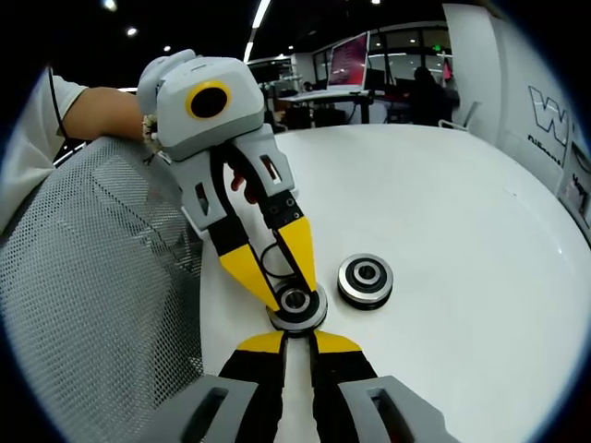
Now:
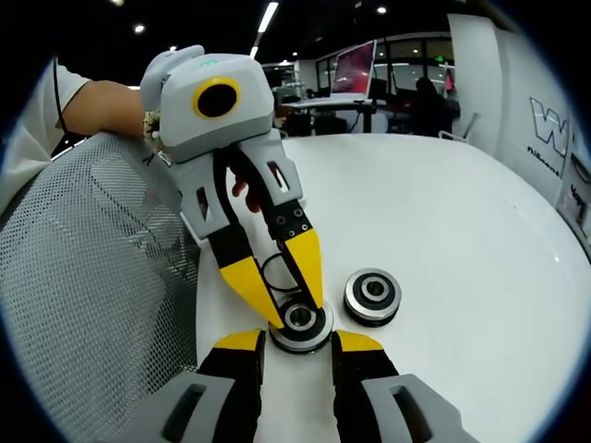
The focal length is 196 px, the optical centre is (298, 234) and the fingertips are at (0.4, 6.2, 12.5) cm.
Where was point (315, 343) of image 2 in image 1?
[309, 324]
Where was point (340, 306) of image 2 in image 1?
[334, 290]
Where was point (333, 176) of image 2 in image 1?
[328, 167]
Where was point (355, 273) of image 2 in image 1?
[347, 258]
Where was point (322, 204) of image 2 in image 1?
[317, 194]
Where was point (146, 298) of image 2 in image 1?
[152, 290]
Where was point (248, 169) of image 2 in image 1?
[244, 163]
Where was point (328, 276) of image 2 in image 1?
[320, 261]
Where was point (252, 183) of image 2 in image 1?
[249, 177]
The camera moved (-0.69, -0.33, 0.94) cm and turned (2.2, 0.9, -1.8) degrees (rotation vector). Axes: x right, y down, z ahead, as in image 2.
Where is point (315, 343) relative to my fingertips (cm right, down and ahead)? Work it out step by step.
In image 1: (309, 324)
Lens distortion: too large to triangulate
Depth ≈ 10.3 cm
Right of the camera ≈ 1.0 cm
Down from the camera ≈ 6.4 cm
Offset = (right, down, depth) − fingertips = (1.0, 6.4, 10.3) − (0.4, 6.2, 12.5) = (0.6, 0.2, -2.2) cm
Between the fingers? yes
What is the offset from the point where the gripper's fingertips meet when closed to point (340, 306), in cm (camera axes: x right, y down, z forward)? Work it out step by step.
In image 1: (334, 290)
Lens distortion: too large to triangulate
Depth ≈ 13.7 cm
Right of the camera ≈ 3.1 cm
Down from the camera ≈ 5.4 cm
Offset = (right, down, depth) − fingertips = (3.1, 5.4, 13.7) − (0.4, 6.2, 12.5) = (2.7, -0.8, 1.2) cm
Between the fingers? maybe
